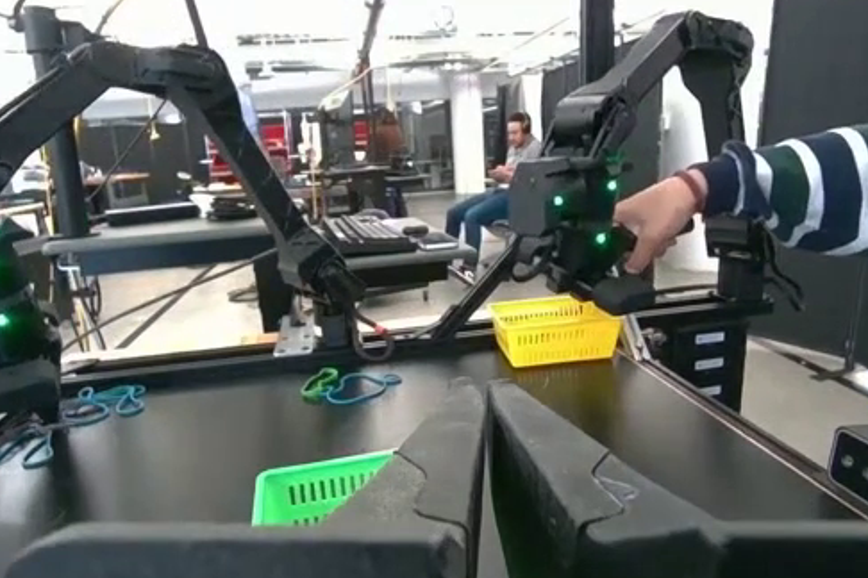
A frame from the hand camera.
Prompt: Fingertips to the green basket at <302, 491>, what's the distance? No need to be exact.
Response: approx. 13in

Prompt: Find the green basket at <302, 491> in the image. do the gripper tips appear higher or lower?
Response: higher

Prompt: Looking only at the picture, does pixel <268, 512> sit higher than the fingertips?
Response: no

